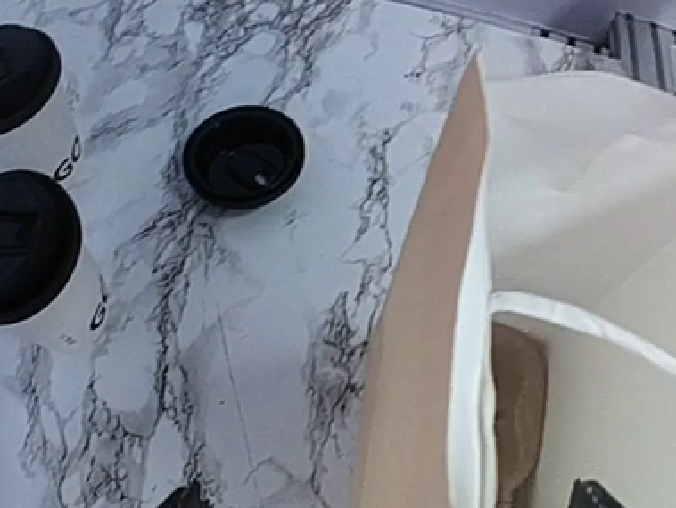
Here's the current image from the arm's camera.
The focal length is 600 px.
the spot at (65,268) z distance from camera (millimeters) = 291
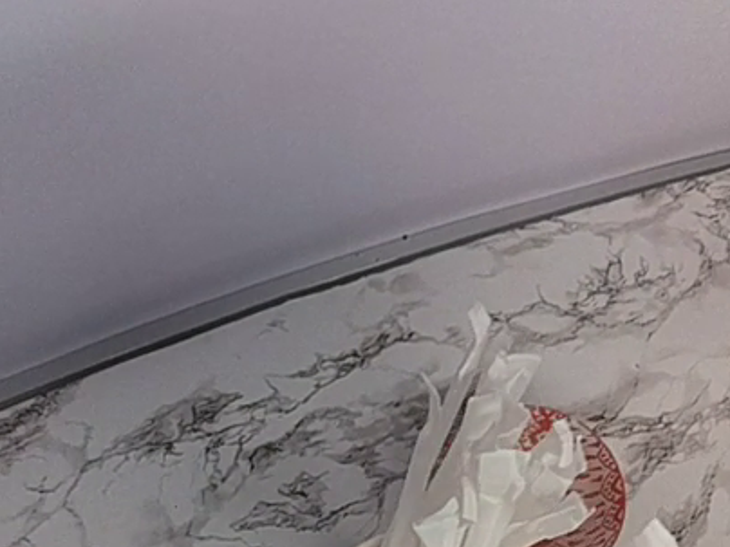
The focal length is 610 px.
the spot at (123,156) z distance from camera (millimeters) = 375
